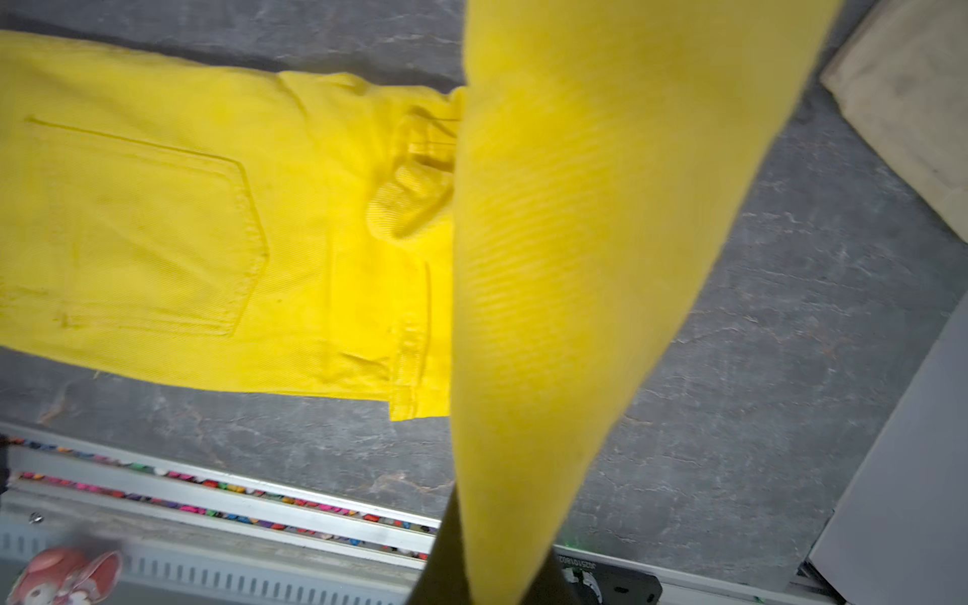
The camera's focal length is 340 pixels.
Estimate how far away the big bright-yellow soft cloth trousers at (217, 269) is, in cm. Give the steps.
Real size ≈ 21.4 cm
Edges: (202, 388), (243, 70)
Apparent size = √((243 − 202)² + (388 − 70)²) = 321 px
Distance = focal length × real size ÷ apparent size = 340 × 21.4 ÷ 321 = 22.7 cm
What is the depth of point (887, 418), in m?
0.331
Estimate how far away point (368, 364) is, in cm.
26.3
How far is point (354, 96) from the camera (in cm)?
22.1
